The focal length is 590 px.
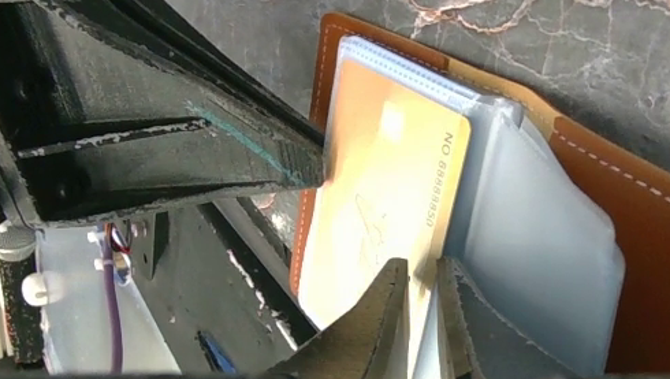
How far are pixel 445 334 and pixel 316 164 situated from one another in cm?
9.1

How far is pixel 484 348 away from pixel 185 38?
0.130 m

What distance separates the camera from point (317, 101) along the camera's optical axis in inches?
7.86

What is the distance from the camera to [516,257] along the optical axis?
0.415 feet

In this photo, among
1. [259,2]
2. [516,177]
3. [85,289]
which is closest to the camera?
[516,177]

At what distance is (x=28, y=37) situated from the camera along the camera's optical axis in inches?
6.61

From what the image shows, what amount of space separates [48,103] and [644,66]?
6.08 inches

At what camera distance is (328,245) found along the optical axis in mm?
189

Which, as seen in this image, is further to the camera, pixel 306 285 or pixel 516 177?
pixel 306 285

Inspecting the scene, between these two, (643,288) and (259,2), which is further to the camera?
(259,2)

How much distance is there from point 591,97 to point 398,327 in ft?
0.204

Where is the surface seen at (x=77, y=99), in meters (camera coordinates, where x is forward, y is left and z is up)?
(0.175, 0.070, 0.025)

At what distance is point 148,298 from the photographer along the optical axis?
0.394 m

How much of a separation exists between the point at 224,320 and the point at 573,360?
21.3cm

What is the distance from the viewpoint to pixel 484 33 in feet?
0.456

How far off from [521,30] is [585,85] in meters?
0.021

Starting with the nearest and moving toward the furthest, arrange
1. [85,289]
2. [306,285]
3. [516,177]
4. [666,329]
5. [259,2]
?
[666,329]
[516,177]
[306,285]
[259,2]
[85,289]

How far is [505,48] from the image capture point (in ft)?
0.441

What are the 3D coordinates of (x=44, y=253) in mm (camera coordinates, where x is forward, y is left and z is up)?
(742, 332, -75)

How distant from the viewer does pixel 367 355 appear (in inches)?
3.35

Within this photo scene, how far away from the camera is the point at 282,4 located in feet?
0.711

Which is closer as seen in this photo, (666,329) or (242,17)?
(666,329)

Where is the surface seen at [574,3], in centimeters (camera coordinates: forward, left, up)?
(11.7, -5.0, 3.9)
